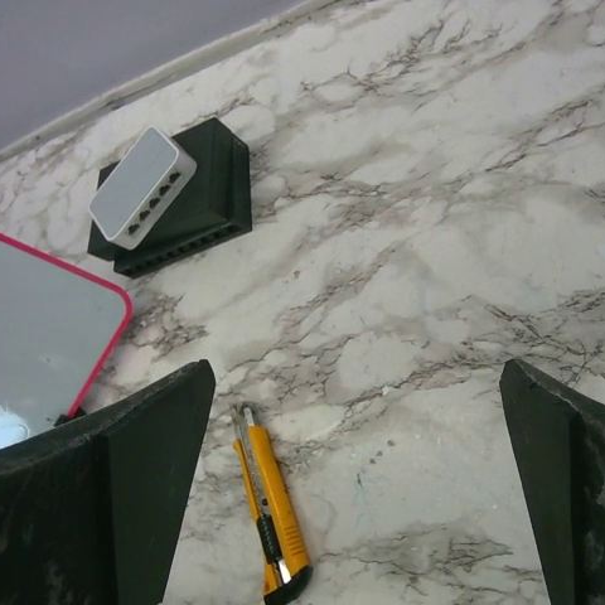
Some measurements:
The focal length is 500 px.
For alignment with the yellow utility knife, would you move the gripper left or right?
Answer:
Left
Tell me the distance between the camera and the yellow utility knife. No need to be exact.
Answer:
0.34 metres
